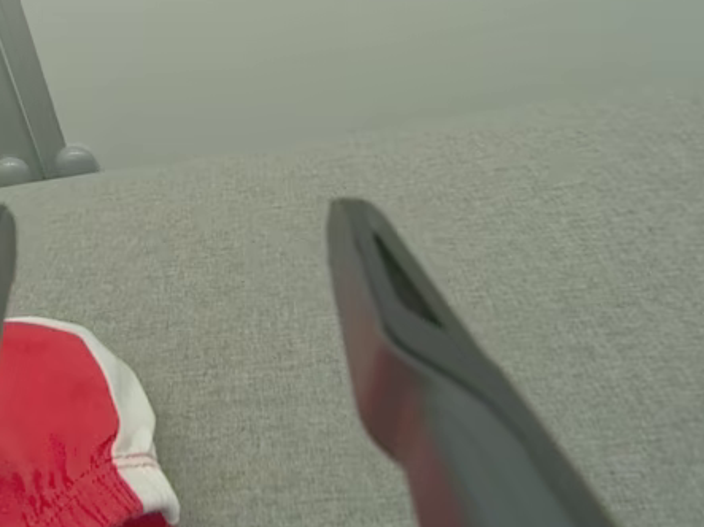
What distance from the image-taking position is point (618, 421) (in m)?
0.258

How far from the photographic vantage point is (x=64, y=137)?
70.8cm

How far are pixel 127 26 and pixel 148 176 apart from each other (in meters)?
0.298

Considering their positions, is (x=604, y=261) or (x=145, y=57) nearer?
(x=604, y=261)

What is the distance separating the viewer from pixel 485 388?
85 mm

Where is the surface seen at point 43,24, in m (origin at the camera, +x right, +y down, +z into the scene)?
(-0.265, -0.210, 0.637)

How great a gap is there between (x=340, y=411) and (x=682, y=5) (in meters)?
0.573

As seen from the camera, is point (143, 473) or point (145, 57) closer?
point (143, 473)

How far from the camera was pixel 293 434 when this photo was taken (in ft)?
0.841

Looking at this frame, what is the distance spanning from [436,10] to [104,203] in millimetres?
393

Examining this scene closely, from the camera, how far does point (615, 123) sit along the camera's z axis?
40.5 cm

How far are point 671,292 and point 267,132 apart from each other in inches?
18.83

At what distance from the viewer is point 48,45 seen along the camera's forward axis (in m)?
0.649

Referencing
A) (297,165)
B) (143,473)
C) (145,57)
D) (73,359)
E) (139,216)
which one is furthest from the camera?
(145,57)

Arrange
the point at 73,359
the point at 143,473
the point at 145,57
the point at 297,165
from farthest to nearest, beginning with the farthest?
the point at 145,57
the point at 297,165
the point at 73,359
the point at 143,473

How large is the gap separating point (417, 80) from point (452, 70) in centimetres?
3.0

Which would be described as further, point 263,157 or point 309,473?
point 263,157

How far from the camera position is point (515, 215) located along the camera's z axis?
1.132ft

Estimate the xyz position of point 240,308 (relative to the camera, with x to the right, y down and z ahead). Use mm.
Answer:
(-42, 18, 305)

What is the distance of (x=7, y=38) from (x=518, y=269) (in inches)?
20.71

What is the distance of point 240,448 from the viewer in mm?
253

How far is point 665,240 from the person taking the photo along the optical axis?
1.064ft

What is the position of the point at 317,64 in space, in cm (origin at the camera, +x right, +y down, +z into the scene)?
(-2.8, -17.5, 69.2)
